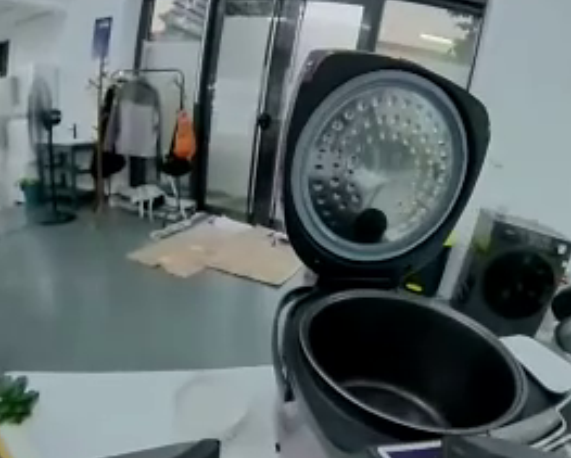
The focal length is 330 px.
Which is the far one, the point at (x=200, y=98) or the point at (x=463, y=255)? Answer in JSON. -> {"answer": "point at (x=200, y=98)"}
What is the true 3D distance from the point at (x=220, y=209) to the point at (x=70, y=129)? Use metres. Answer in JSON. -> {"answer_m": 2.08}
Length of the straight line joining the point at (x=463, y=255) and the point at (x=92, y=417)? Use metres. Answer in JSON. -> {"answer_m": 2.67}
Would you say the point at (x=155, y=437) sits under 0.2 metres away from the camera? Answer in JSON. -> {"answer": false}
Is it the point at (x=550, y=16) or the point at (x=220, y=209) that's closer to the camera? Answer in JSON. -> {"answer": "point at (x=550, y=16)"}
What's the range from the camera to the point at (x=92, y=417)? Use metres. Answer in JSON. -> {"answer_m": 0.37}
